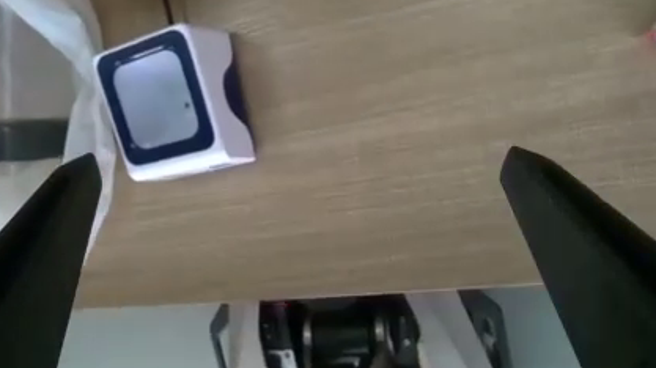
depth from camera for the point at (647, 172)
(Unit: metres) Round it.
0.35 metres
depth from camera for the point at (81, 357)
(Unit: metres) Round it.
1.54 metres
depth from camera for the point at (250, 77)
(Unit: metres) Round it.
0.42 metres
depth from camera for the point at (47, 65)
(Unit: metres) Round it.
0.47 metres
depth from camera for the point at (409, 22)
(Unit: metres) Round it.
0.38 metres
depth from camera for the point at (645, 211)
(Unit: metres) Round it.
0.35 metres
